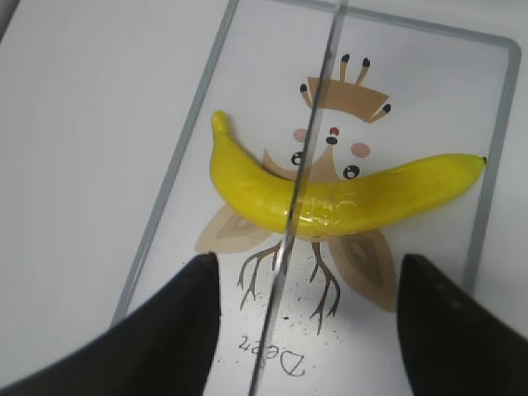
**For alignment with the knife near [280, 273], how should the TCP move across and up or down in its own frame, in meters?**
left by 0.02, down by 0.10

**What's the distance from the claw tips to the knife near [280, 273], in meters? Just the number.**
0.20

